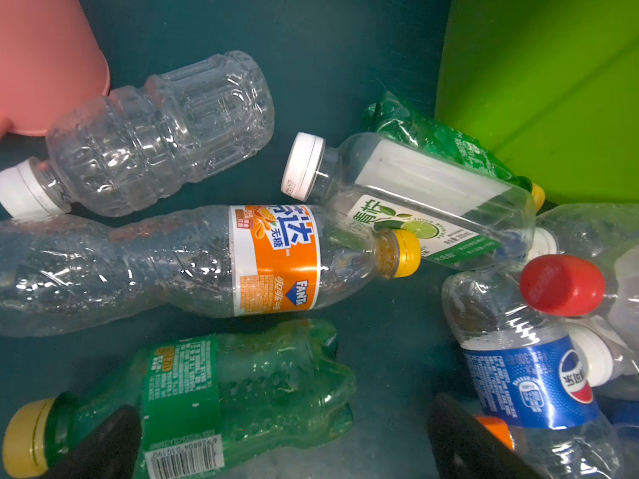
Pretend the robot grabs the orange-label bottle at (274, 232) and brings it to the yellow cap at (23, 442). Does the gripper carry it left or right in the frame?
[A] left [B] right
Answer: [A]
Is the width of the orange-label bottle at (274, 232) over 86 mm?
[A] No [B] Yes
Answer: [A]
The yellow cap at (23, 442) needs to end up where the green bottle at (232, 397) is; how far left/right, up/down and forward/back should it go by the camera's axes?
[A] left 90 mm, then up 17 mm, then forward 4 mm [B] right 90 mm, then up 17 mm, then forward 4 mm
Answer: [B]
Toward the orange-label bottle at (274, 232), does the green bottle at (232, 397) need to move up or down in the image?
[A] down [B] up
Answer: [B]
